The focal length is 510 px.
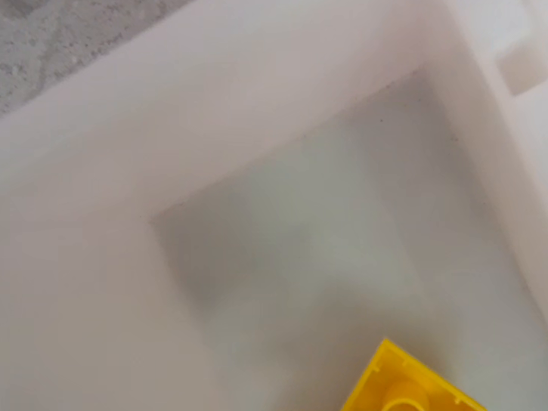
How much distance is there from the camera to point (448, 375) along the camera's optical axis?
0.147 metres

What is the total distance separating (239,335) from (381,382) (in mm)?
52

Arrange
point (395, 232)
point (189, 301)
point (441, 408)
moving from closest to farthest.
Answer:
point (441, 408)
point (395, 232)
point (189, 301)

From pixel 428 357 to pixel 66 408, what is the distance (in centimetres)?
9.5

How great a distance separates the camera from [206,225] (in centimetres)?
17.1

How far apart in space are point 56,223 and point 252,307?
0.209ft

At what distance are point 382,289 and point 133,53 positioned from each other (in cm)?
9.6

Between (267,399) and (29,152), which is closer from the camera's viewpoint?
(29,152)

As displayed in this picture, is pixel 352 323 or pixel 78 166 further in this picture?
pixel 352 323

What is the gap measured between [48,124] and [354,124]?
0.283ft

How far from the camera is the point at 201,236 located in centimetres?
17.2

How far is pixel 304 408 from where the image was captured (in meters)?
0.161

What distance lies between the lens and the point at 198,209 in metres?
0.172

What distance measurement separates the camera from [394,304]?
0.497 feet

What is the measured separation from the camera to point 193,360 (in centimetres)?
16.1

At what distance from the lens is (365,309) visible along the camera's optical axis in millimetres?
154

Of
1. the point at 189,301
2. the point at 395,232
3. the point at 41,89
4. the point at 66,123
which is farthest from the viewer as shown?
the point at 41,89

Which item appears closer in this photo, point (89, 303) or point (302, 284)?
point (89, 303)

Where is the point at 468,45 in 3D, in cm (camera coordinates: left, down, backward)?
(-3.0, -2.3, -7.5)

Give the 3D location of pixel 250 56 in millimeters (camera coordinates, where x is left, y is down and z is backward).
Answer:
(3, -24, -91)

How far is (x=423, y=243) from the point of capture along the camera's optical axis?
0.149 metres

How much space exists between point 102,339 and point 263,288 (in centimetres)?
5.0

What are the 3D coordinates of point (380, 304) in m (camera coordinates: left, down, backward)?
(-0.033, 0.028, -0.153)
